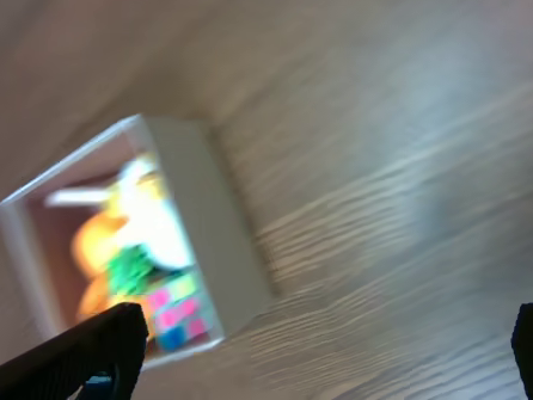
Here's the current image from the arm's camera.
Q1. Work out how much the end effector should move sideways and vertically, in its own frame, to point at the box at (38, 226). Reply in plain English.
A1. Move 286 millimeters left and 126 millimeters down.

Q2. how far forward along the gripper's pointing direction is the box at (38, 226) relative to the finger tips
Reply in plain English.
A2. 257 millimeters ahead.

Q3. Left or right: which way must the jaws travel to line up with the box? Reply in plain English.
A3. I'd say left.

